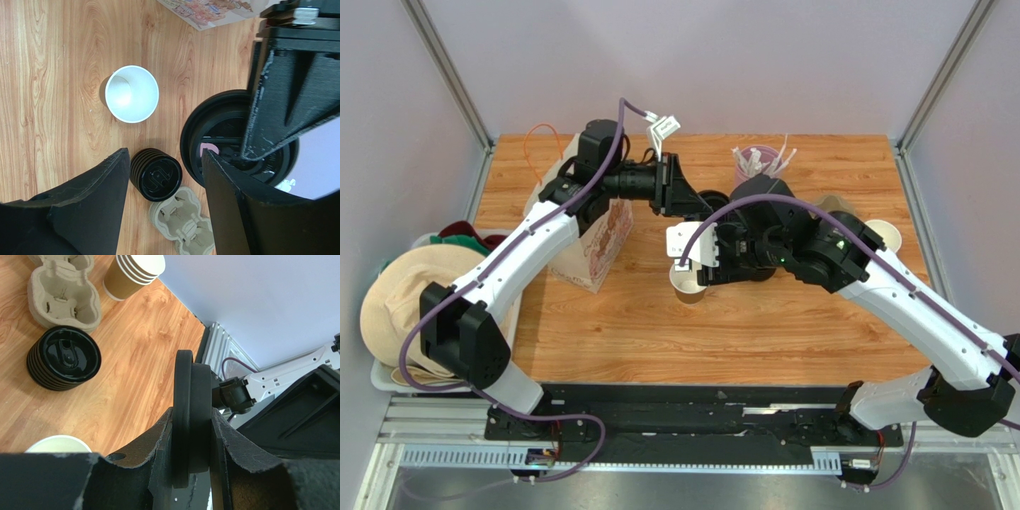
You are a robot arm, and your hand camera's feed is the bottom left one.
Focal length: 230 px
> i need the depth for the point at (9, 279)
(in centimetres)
41 centimetres
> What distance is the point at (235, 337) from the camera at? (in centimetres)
84 centimetres
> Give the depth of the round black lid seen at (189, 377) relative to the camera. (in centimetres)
12 centimetres
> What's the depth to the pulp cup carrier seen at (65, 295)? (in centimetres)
43 centimetres
